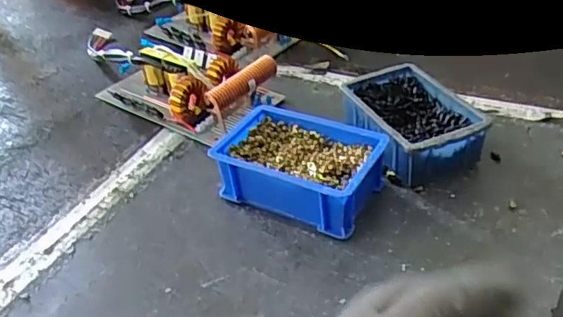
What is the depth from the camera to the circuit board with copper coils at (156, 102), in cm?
69.8
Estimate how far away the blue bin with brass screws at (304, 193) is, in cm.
53.0
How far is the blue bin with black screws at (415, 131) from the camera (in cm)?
58.2
